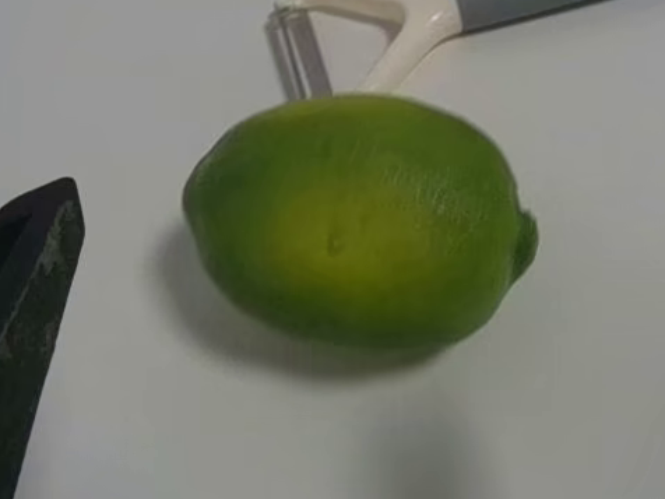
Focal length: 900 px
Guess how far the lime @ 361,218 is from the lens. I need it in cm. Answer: 19.3
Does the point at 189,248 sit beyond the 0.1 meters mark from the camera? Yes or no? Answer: yes
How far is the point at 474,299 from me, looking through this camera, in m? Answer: 0.203
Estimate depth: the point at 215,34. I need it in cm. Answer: 32.8
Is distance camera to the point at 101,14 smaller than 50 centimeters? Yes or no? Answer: yes
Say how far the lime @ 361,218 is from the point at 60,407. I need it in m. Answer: 0.110
